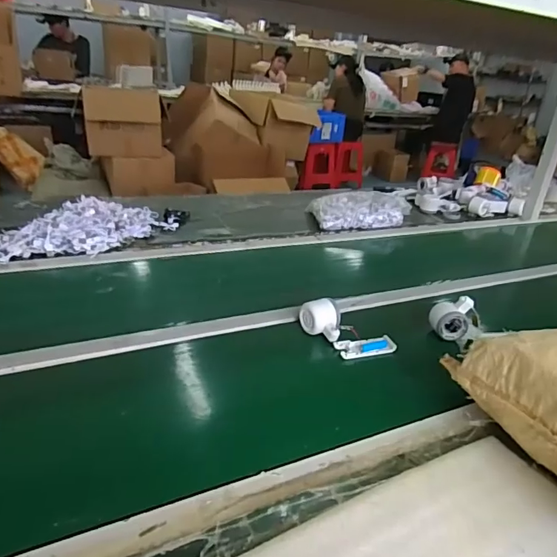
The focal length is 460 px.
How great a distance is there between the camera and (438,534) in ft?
1.51

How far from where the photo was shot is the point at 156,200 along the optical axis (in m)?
1.36

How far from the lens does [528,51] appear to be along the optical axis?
1.50 m

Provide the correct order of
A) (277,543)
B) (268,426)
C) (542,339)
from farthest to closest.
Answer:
(268,426)
(542,339)
(277,543)

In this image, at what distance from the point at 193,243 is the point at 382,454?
2.393 ft

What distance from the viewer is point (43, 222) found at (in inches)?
40.65

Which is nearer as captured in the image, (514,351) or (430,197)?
(514,351)

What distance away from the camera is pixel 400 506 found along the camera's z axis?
48.9cm

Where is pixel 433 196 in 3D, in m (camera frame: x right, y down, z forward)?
(0.530, -0.279, 1.557)

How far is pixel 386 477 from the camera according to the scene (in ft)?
1.73

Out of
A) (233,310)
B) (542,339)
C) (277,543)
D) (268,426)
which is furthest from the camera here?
(233,310)

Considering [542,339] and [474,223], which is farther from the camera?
[474,223]

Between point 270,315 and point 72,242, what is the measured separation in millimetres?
481

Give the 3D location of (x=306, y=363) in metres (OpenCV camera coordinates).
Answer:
(0.053, 0.159, 0.847)

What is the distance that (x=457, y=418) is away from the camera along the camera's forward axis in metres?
0.63

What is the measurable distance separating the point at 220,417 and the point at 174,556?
39.9cm

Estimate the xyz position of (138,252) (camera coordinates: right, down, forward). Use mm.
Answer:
(-314, -57, 1070)

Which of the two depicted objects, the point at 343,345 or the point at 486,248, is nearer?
the point at 343,345

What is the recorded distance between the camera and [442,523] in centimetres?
47.4

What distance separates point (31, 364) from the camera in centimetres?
69.1

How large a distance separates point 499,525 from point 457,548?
0.06 m

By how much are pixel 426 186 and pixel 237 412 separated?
1.18 meters

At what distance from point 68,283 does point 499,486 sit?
0.78m
